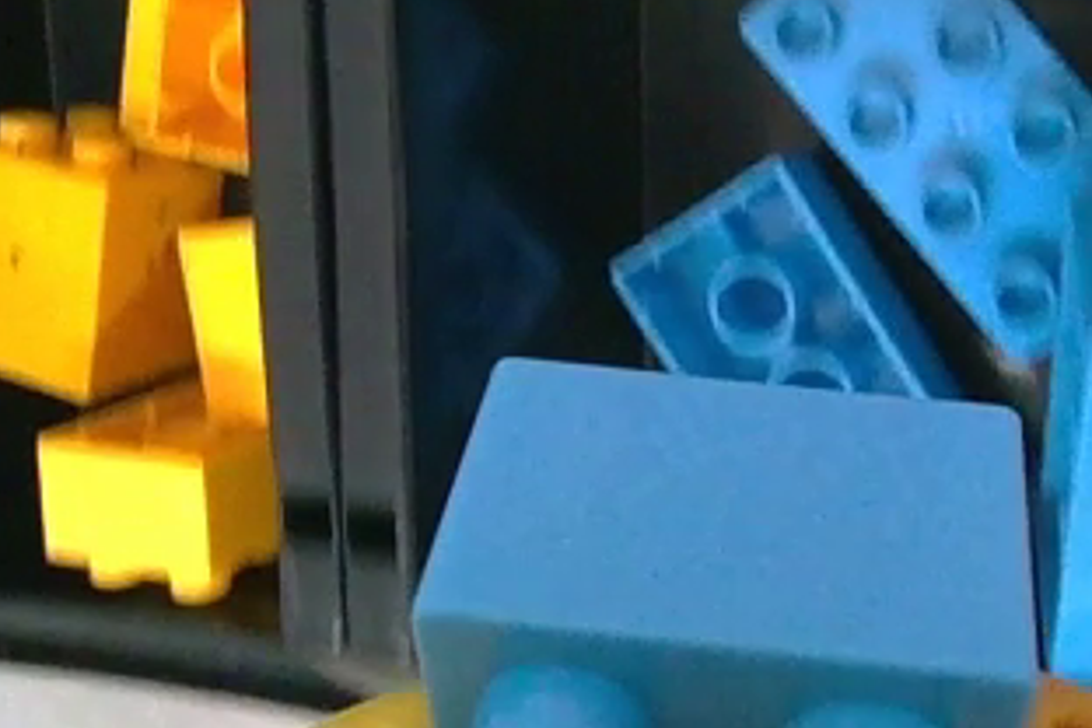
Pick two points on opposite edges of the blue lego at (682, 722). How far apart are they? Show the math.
Actual size ≈ 3.0 cm
Opposite edges: (439, 722), (1023, 722)
Apparent size = 1023 - 439 = 584 px
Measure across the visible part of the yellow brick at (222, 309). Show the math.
Actual size ≈ 3.3 cm
Opposite edges: (215, 220), (231, 423)
Apparent size = sqrt((231 - 215)^2 + (423 - 220)^2) = 204 px
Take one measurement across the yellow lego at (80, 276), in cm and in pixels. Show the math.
Actual size ≈ 5.0 cm
Opposite edges: (72, 401), (91, 111)
Apparent size = sqrt((91 - 72)^2 + (401 - 111)^2) = 291 px
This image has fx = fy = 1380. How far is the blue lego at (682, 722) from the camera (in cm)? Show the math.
Depth = focal length * actual size / apparent size = 1380 * 3.0 / 584 = 7.1 cm
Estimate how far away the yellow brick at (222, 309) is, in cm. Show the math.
Depth = focal length * actual size / apparent size = 1380 * 3.3 / 204 = 22.3 cm
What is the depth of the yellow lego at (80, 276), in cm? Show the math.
Depth = focal length * actual size / apparent size = 1380 * 5.0 / 291 = 23.7 cm
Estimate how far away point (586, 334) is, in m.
0.21
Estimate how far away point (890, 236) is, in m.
0.21
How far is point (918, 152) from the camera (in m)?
0.19
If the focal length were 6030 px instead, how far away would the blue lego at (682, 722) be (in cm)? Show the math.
Depth = focal length * actual size / apparent size = 6030 * 3.0 / 584 = 31.0 cm
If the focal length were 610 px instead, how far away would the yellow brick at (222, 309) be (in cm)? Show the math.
Depth = focal length * actual size / apparent size = 610 * 3.3 / 204 = 9.9 cm
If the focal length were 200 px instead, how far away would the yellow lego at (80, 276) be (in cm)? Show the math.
Depth = focal length * actual size / apparent size = 200 * 5.0 / 291 = 3.4 cm
